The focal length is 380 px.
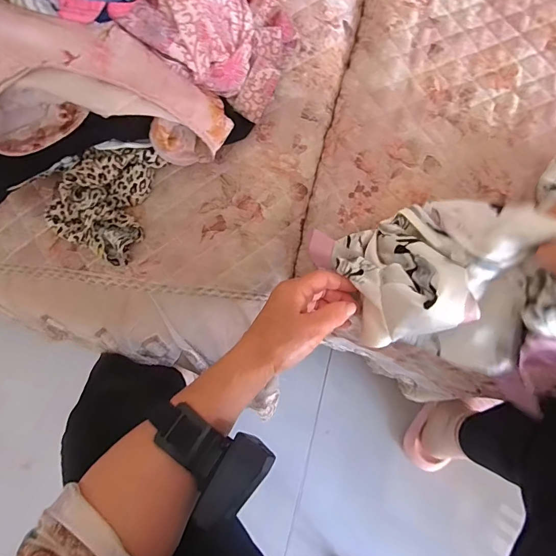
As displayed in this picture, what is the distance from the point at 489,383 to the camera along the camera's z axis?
49.8 cm

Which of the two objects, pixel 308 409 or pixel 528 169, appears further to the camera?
pixel 308 409

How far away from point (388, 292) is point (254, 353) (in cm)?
13.0

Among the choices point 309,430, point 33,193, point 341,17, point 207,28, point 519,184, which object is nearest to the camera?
point 207,28

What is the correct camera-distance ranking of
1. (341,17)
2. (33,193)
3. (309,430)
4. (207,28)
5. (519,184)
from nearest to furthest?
1. (207,28)
2. (33,193)
3. (519,184)
4. (341,17)
5. (309,430)

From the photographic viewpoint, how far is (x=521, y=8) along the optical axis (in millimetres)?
537

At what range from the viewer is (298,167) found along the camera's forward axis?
47.6cm

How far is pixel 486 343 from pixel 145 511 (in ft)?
1.141

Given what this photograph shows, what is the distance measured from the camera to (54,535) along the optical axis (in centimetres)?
27.2

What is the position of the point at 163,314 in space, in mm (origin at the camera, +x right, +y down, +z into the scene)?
(-131, 38, 423)

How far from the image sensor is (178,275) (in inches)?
16.84

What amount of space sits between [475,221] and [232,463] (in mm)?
303

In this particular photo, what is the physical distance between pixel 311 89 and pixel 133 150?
0.831ft

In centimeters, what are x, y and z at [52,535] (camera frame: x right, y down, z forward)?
(-15.9, 17.8, 27.2)

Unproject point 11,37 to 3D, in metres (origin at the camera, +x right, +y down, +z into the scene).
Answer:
(-0.223, -0.202, 0.276)

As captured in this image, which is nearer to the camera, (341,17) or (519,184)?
(519,184)

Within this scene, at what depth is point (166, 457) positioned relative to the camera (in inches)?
11.93

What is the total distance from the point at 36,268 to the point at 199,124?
0.257 m

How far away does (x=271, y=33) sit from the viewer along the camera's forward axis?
0.434 m

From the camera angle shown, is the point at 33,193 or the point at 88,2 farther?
the point at 33,193

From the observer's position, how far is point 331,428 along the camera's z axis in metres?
0.829

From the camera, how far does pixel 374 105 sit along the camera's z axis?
0.489m

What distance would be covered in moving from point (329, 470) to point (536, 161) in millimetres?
646
